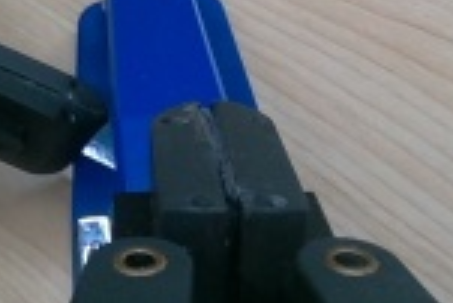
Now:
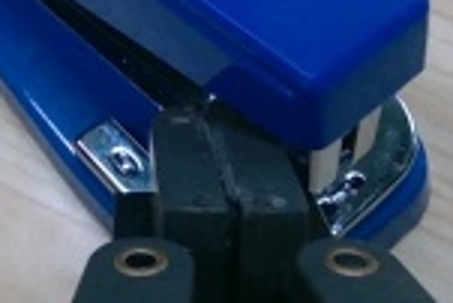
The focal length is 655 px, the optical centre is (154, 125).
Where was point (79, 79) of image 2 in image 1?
hidden
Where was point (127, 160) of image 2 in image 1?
hidden
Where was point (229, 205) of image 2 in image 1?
on the gripper
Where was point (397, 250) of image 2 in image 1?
out of view
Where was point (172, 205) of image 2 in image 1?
on the gripper
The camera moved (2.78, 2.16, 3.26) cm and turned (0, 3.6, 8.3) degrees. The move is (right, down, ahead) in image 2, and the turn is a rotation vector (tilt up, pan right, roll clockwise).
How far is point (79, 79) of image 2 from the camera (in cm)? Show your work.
Same point in image 1: hidden, so can't triangulate
Depth by eye ≈ 13.5 cm
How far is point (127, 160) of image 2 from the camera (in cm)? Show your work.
Same point in image 1: hidden, so can't triangulate
Depth by eye ≈ 11.2 cm
